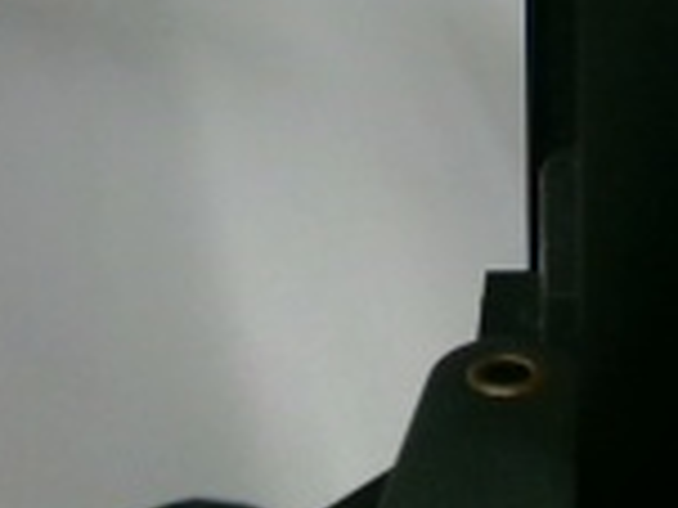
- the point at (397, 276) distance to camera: 22cm
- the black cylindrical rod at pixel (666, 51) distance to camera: 5cm
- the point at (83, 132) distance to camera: 26cm
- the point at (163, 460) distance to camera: 19cm
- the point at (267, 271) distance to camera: 22cm
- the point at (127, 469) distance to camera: 19cm
